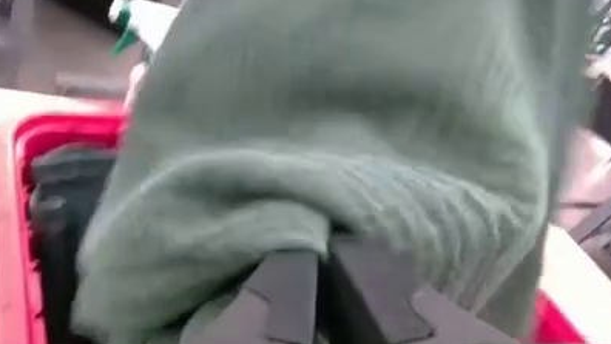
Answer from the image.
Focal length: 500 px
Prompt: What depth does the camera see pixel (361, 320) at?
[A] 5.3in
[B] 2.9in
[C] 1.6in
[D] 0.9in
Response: [B]

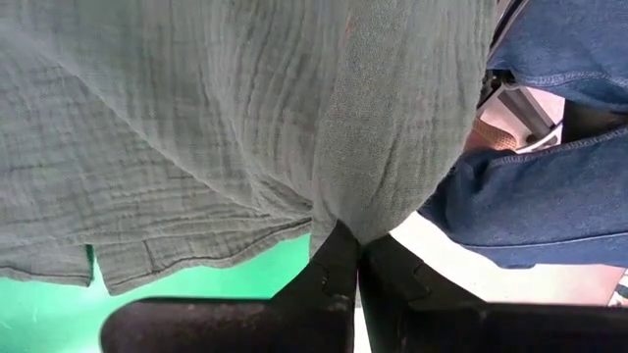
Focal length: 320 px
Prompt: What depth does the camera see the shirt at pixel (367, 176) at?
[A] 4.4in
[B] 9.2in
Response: [A]

